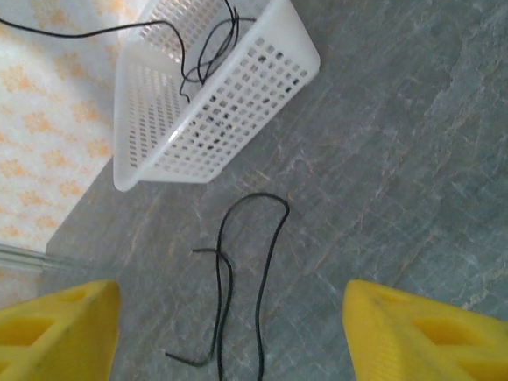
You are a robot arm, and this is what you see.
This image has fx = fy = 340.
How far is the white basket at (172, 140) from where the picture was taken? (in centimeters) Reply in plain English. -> The depth of the white basket at (172, 140) is 30.3cm.
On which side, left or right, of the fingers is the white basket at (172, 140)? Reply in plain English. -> The white basket at (172, 140) lies to the gripper's left.
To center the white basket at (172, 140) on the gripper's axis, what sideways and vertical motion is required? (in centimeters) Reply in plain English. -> To line the gripper up with the white basket at (172, 140) in its own frame, it should move 5.3cm to the left and 3.8cm down.
